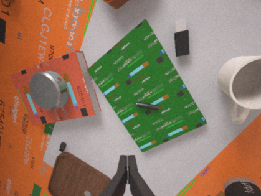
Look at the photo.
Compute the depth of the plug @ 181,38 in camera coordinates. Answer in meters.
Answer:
0.31 meters.
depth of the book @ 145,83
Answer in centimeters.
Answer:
34 centimeters.
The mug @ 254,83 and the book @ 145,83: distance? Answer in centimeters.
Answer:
19 centimeters.
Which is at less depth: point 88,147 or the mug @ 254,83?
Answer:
The mug @ 254,83.
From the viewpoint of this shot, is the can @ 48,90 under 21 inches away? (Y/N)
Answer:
Y.
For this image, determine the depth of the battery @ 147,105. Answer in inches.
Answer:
13 inches.
